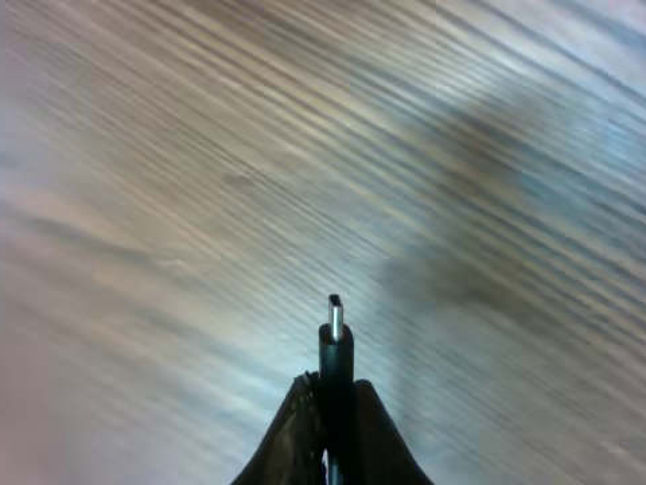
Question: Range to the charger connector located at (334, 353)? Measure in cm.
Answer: Roughly 8.7cm.

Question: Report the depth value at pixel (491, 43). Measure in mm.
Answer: Roughly 109mm.

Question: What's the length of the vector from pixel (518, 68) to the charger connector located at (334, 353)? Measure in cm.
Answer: Roughly 8.4cm.

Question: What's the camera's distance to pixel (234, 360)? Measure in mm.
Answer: Roughly 151mm.

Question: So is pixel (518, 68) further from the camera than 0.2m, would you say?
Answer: No.

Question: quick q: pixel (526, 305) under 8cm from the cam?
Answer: No.

